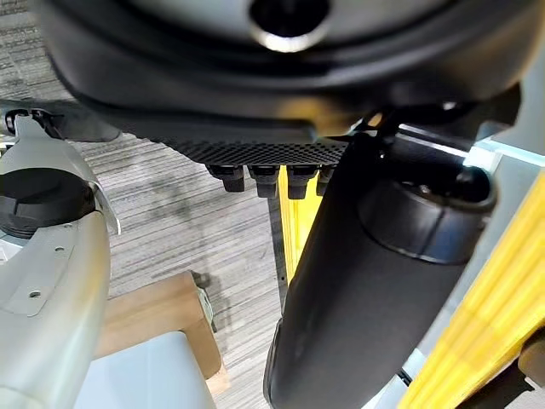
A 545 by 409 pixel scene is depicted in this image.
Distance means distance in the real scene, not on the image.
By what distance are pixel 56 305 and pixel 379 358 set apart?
0.209 metres

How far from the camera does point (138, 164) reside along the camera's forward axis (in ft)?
1.867

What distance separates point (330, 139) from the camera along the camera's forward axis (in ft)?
0.239

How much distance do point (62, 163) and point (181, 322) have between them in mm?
450

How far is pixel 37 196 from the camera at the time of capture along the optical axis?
0.747 feet

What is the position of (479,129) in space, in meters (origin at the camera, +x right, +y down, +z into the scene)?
(0.036, -0.015, 0.048)

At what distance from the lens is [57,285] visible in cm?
17.9

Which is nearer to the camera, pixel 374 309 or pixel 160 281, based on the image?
pixel 374 309

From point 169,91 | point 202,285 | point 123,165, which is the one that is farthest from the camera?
point 202,285

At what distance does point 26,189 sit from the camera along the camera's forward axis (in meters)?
0.230

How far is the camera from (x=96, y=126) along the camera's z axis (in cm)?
48.7

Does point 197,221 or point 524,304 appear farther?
point 197,221

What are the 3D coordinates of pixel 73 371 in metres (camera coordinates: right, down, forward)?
(-0.146, 0.109, 0.175)

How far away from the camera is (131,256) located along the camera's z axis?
0.656m

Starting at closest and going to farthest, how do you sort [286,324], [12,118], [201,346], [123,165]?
[286,324]
[12,118]
[123,165]
[201,346]

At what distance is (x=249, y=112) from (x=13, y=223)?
11.23 inches

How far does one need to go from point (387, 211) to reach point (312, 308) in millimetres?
32

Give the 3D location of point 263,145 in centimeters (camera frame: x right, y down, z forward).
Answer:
(-0.7, -2.2, 8.4)

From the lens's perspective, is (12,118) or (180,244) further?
(180,244)

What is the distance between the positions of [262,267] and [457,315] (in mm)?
684

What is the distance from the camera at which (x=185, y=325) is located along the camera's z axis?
0.603 m

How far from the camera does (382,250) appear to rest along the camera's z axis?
5.2 cm

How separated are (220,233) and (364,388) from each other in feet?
2.318
